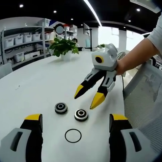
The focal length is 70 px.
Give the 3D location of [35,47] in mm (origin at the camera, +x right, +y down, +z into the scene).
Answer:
(-1820, -1348, 2208)

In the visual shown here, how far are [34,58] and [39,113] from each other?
281.0 cm

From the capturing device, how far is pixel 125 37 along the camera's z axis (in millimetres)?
3952

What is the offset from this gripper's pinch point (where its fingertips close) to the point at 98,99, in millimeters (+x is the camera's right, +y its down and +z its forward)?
(44, -14, 57)

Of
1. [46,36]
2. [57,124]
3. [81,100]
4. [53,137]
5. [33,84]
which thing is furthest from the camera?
[46,36]

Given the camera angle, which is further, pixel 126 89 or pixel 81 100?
pixel 126 89

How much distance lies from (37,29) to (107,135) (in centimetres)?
315.5

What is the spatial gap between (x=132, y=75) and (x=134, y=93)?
2683mm

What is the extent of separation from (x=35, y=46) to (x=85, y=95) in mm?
3040

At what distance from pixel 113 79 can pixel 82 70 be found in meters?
0.375

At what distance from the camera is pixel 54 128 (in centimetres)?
16.3

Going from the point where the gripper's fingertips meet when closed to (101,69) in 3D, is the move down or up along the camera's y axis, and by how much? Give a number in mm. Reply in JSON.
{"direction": "up", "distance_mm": 100}

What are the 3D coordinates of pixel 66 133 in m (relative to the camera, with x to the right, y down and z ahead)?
(-0.037, 0.143, 0.153)

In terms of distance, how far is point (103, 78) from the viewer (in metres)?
0.431

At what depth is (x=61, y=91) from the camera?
316 mm

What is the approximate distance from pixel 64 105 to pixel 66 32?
3.951 metres

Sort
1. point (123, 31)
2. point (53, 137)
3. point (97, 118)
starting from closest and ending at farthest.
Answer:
point (53, 137) < point (97, 118) < point (123, 31)

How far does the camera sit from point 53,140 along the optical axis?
5.11 inches

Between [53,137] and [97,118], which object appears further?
[97,118]

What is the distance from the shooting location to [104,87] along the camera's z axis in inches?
7.35

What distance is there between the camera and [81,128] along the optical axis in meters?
0.170

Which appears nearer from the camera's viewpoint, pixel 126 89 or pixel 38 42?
pixel 126 89

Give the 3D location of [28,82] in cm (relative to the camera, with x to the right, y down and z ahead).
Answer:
(-35.7, 0.7, 39.2)

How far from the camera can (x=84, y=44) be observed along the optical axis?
505.8 cm

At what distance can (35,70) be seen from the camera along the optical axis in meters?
0.598

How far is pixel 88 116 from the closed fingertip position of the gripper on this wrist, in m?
0.099

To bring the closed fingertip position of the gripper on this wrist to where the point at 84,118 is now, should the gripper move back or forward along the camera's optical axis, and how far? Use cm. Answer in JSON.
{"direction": "forward", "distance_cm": 6.9}
